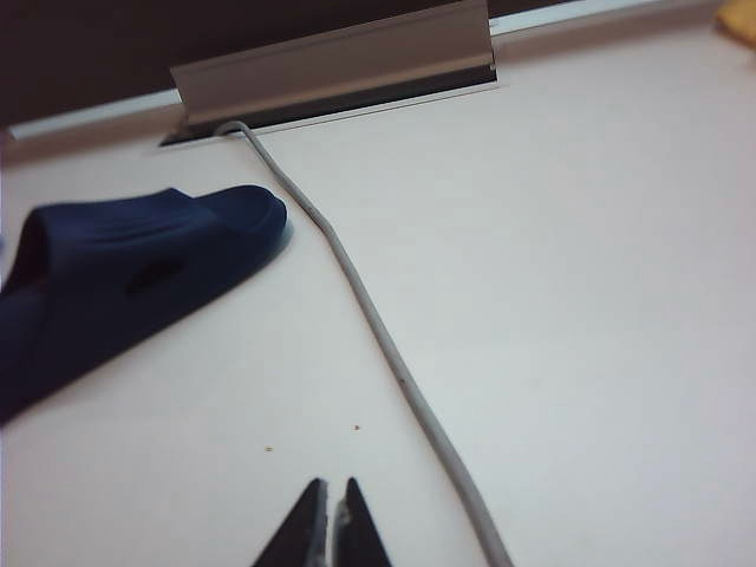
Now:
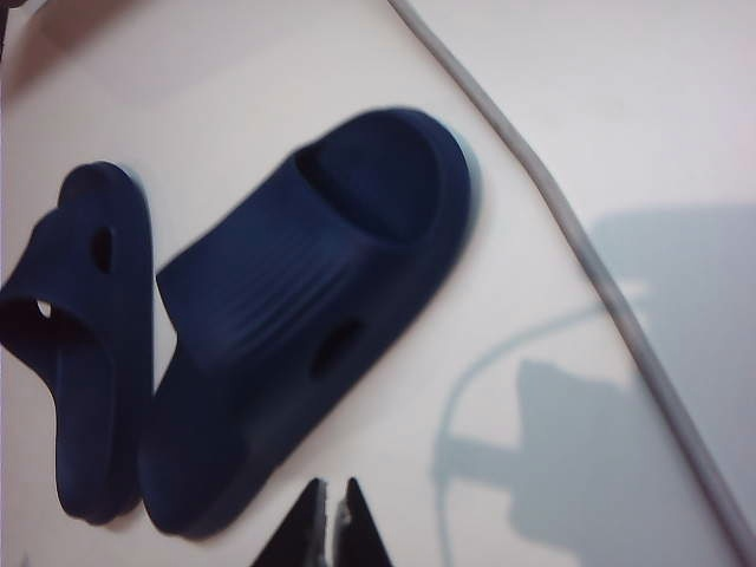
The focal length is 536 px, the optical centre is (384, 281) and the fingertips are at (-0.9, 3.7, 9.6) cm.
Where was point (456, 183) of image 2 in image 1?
[277, 213]
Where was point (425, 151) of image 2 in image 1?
[264, 198]
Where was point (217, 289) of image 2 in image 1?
[84, 215]
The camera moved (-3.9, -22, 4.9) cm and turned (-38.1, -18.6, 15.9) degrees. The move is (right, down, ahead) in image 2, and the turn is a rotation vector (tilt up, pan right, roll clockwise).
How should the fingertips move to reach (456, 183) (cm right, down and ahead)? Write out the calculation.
Same point in image 1: (277, 213)
Lens distortion: small
Without the rotation = (277, 213) rotated by (38.1, 18.6, -15.9) degrees = (368, -227)
Parallax in y = -227 - 183 = -410 px
Pixels from centre = -227 - 281 = -508 px
Depth = (focal length * move down - pixels from centre * move ahead) / parallax = (536 * (-22) - (-508) * 4.9) / (-410) = (-11792 - (-2489.2)) / (-410) = -9302.8 / (-410) = 22.7 cm
Right of the camera = (x - centre x) * depth / focal length = (456 - 384) * 22.7 / 536 = 3.0 cm
Down from the camera = (y - centre y) * depth / focal length = (183 - 281) * 22.7 / 536 = -4.2 cm
Offset = (right, down, depth) - fingertips = (3.0, -4.2, 22.7) - (-0.9, 3.7, 9.6) = (3.9, -7.9, 13.1) cm
Between the fingers? no
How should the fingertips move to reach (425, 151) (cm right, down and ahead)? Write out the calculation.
Same point in image 1: (264, 198)
Lens distortion: small
Without the rotation = (264, 198) rotated by (38.1, 18.6, -15.9) degrees = (344, -244)
Parallax in y = -244 - 151 = -395 px
Pixels from centre = -244 - 281 = -525 px
Depth = (focal length * move down - pixels from centre * move ahead) / parallax = (536 * (-22) - (-525) * 4.9) / (-395) = (-11792 - (-2572.5)) / (-395) = -9219.5 / (-395) = 23.3 cm
Right of the camera = (x - centre x) * depth / focal length = (425 - 384) * 23.3 / 536 = 1.8 cm
Down from the camera = (y - centre y) * depth / focal length = (151 - 281) * 23.3 / 536 = -5.7 cm
Offset = (right, down, depth) - fingertips = (1.8, -5.7, 23.3) - (-0.9, 3.7, 9.6) = (2.7, -9.4, 13.7) cm
Between the fingers? no
